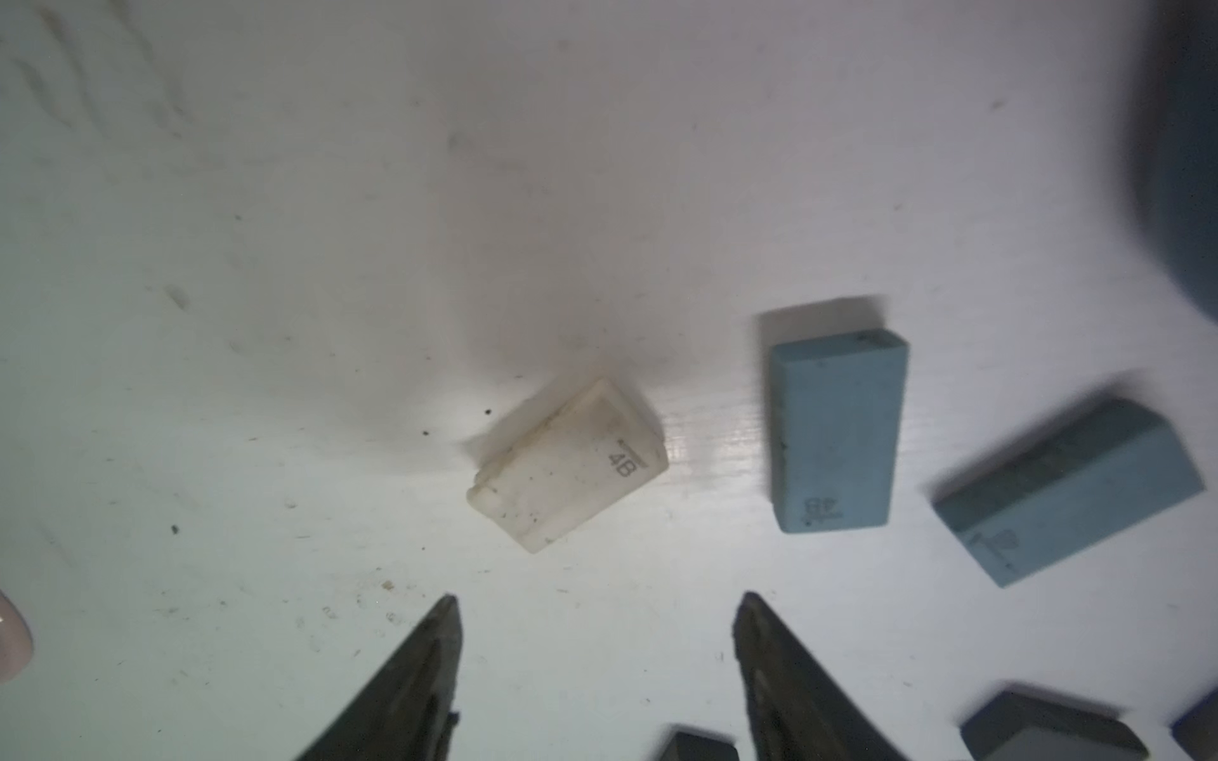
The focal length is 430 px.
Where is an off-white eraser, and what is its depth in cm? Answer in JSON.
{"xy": [594, 453], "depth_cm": 9.8}
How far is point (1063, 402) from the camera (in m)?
0.094
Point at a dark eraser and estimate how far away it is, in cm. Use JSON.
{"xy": [1021, 727], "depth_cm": 13.2}
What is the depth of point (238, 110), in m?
0.081
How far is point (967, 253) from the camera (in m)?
0.082
